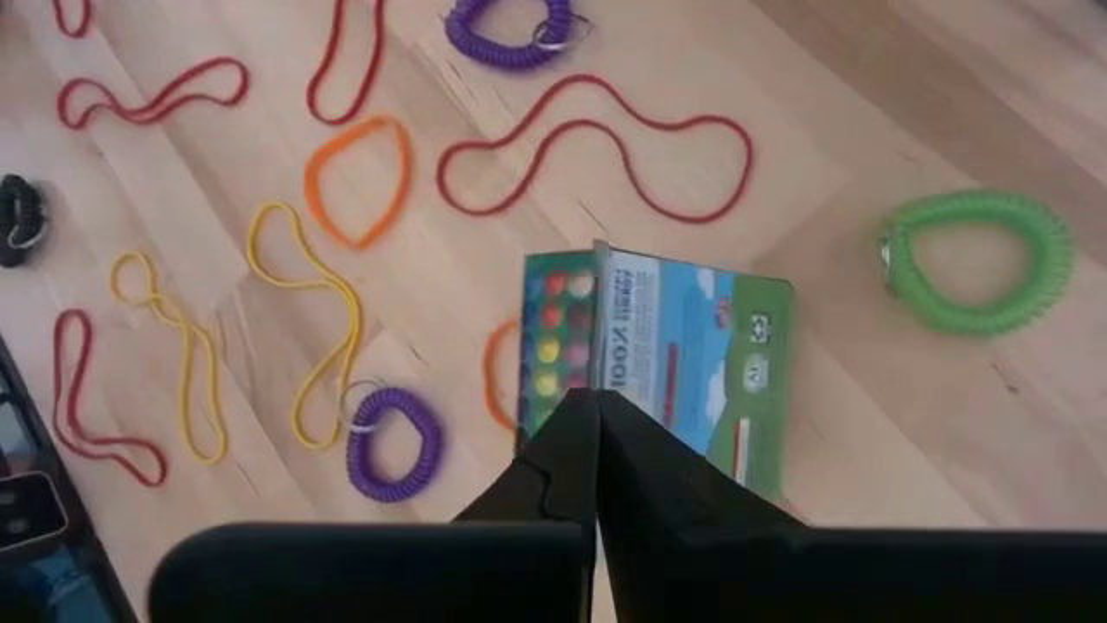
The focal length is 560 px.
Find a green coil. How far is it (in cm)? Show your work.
Position in the image: (1012, 210)
Endpoints: (978, 191), (978, 334)
Size in the image = 334 - 191 = 143 px
Physical size ~ 4.6 cm
Depth = focal length * physical size / size in the image = 560 * 4.6 / 143 = 18.0 cm
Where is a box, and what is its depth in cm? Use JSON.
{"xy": [663, 329], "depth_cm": 14.2}
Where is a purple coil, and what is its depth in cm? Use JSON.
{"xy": [390, 492], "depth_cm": 25.2}
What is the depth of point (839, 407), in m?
0.193
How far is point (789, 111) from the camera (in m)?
0.200
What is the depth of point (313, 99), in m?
0.279
